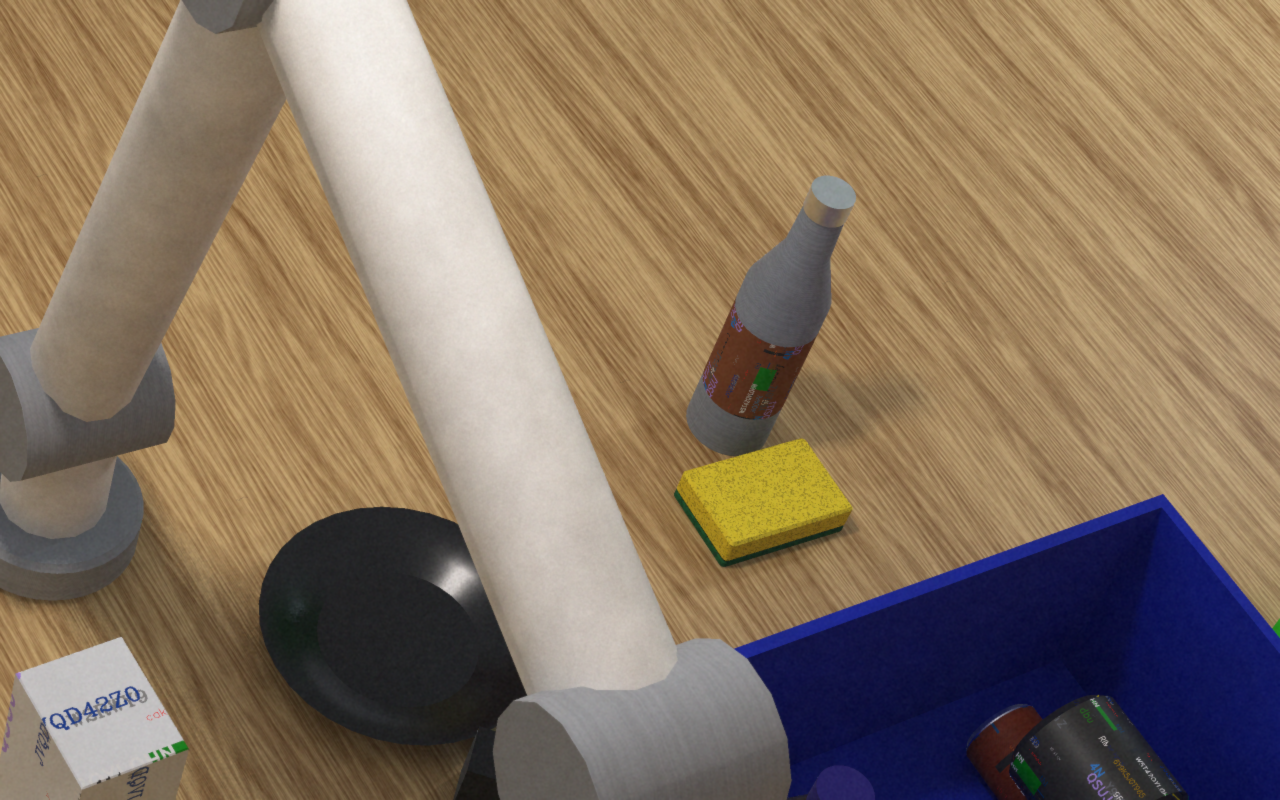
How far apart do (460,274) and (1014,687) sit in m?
0.778

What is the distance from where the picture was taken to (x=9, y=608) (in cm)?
160.1

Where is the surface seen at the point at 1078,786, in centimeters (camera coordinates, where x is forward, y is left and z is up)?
(158.5, -26.1, -23.0)

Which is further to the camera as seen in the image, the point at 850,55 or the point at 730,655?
the point at 850,55

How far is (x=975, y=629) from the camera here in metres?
1.673

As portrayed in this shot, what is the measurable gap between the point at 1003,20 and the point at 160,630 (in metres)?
0.997

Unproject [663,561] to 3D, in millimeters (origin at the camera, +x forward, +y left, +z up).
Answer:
(1767, -16, -107)

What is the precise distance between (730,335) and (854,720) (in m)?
0.276

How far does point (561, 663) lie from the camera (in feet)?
3.544

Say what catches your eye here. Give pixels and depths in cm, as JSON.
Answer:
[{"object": "sponge", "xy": [762, 502], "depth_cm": 179.1}, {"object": "bottle", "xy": [771, 328], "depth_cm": 175.4}]

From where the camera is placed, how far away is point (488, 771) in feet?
5.120

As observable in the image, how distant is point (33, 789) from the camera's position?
1379 mm

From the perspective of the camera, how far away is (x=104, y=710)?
1.352m

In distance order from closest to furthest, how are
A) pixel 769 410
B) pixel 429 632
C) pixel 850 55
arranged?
pixel 429 632 → pixel 769 410 → pixel 850 55

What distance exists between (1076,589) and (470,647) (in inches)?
15.41

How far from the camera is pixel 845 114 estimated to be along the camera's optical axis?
6.976ft

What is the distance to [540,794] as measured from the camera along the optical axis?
108.0 centimetres

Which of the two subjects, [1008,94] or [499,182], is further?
[1008,94]
